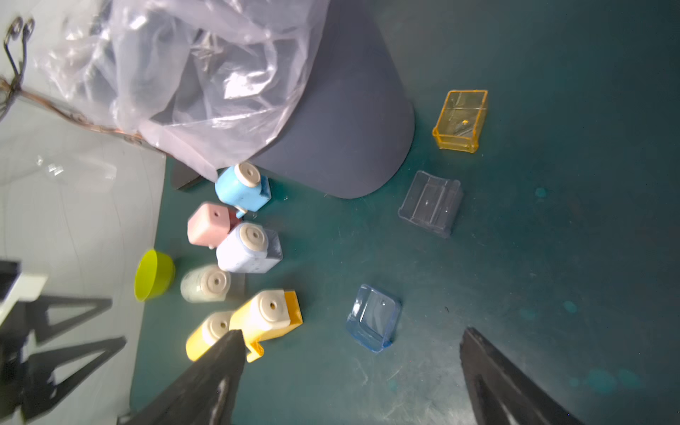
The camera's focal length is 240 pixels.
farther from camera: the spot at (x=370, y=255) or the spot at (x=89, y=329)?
spot at (x=89, y=329)

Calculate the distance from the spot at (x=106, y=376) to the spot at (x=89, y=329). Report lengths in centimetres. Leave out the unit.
11.4

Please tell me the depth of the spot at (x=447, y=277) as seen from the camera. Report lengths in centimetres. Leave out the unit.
26.9

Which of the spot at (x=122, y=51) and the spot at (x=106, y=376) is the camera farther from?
spot at (x=106, y=376)

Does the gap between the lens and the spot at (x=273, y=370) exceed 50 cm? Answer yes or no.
no

